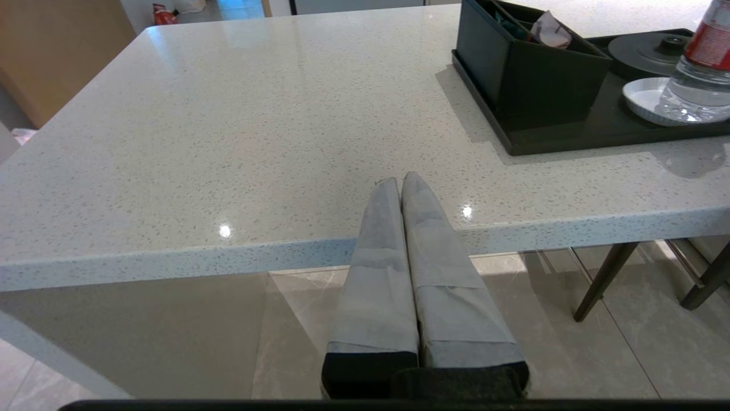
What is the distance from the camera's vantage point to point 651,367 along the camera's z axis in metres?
1.014

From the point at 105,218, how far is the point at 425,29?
1.479 ft

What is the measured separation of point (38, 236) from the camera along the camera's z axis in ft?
0.852

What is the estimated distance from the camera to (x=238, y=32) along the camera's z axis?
0.546 m

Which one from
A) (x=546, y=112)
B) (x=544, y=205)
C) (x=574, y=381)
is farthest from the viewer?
(x=574, y=381)

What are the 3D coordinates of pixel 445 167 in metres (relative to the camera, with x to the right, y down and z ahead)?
(0.063, -0.032, 0.293)

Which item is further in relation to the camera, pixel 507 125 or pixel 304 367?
pixel 304 367

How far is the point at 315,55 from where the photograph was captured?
18.47 inches

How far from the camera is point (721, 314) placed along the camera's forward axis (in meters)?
1.102

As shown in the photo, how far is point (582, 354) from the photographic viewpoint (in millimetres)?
1043

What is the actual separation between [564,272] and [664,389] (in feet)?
1.283

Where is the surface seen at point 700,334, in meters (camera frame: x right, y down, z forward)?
(0.977, 0.371, 1.067)

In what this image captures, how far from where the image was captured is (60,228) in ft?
0.865

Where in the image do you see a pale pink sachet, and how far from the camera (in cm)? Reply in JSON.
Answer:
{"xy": [547, 31], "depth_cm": 36.4}

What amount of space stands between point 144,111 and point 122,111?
0.024 metres

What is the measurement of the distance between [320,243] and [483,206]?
11.7 cm

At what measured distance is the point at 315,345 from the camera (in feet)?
3.585

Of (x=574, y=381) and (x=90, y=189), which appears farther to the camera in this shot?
(x=574, y=381)
